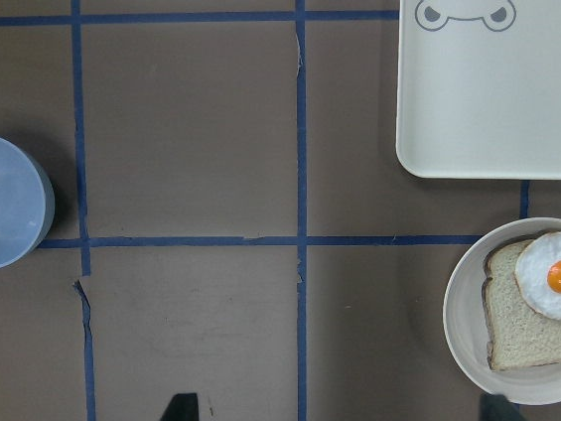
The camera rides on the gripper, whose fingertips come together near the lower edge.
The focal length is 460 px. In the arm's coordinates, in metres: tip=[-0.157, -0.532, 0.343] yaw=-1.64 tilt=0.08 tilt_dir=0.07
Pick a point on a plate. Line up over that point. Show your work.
Plate: pixel (466, 338)
Spot straight below the gripper: (317, 281)
Offset right in the picture ≈ 0.160 m
Offset up in the picture ≈ -0.063 m
Picture right, in the arm's axes = (cos(yaw), sin(yaw)) = (cos(-1.64), sin(-1.64)) = (-0.069, -0.998)
Picture up, in the arm's axes = (-sin(yaw), cos(yaw)) = (0.998, -0.069)
Move = offset right · picture right + offset up · picture up = 0.160 · (-0.069, -0.998) + (-0.063) · (0.998, -0.069) = (-0.074, -0.155) m
Goal = tip + move = (-0.157, -0.532) + (-0.074, -0.155) = (-0.231, -0.687) m
Distance to move = √((-0.074)² + (-0.155)²) = 0.172 m
Lined up to begin with (within 0.02 m)? 0.172 ≥ 0.02, so no
